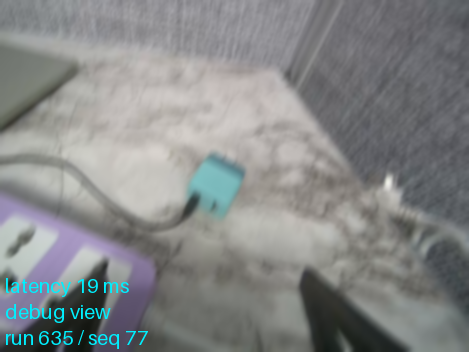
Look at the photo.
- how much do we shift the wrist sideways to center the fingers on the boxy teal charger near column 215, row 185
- Right: 7 mm
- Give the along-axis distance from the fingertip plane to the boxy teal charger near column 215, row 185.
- Approx. 89 mm
